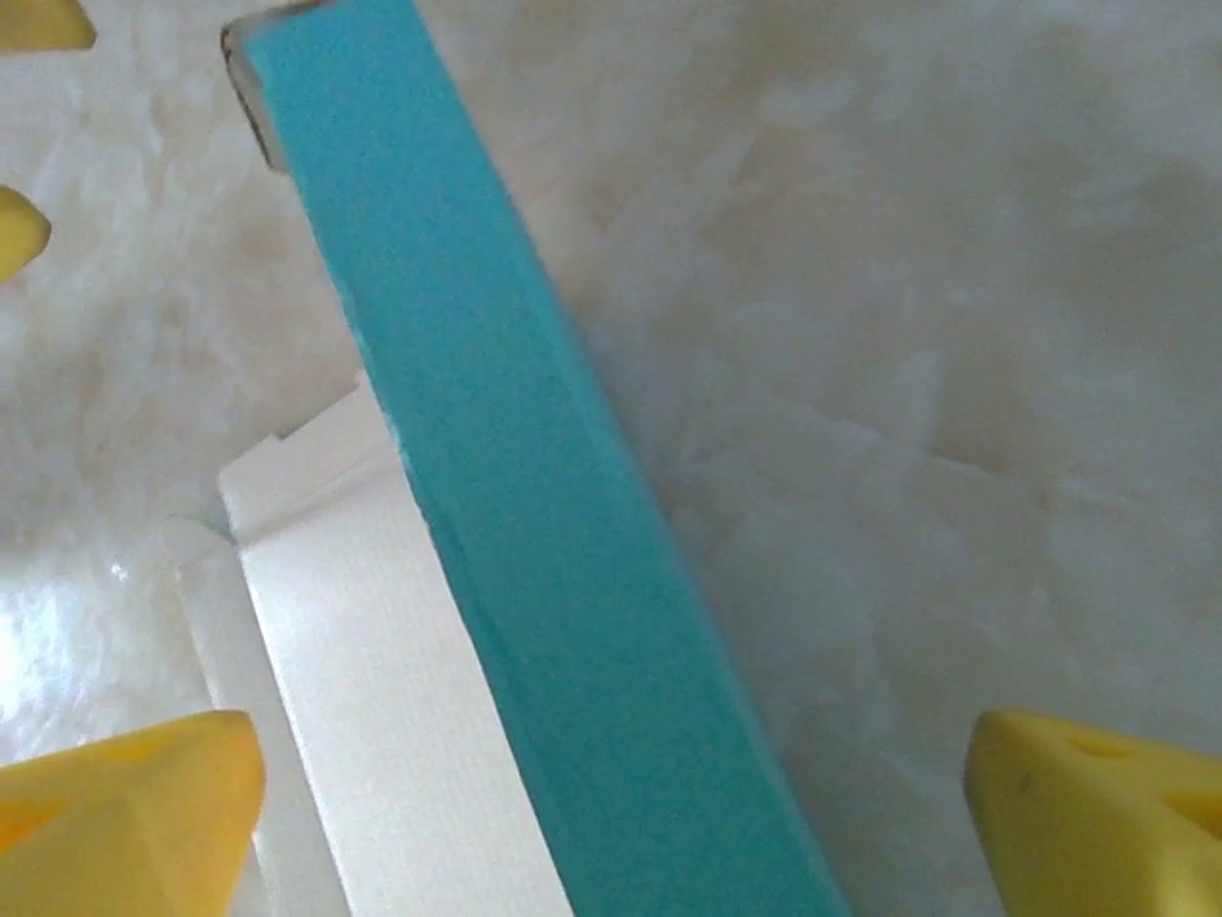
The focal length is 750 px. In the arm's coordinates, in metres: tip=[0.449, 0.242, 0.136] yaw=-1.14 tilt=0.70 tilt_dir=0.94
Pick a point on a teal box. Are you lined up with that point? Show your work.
Teal box: pixel (669, 812)
Going straight down, the gripper lands at: (616, 750)
Offset right in the image ≈ 0.007 m
Offset up in the image ≈ -0.006 m
Image right, in the arm's axes = (cos(yaw), sin(yaw)) = (cos(-1.14), sin(-1.14)) = (0.418, -0.909)
Image up, in the arm's axes = (-sin(yaw), cos(yaw)) = (0.909, 0.418)
Move = offset right * image right + offset up * image up = 0.007 * (0.418, -0.909) + (-0.006) * (0.909, 0.418) = (-0.003, -0.009) m
Goal = tip + move = (0.449, 0.242) + (-0.003, -0.009) = (0.446, 0.233) m
Distance to move = sqrt((-0.003)^2 + (-0.009)^2) = 0.009 m
Lined up (within 0.02 m)? 0.009 < 0.02, so yes
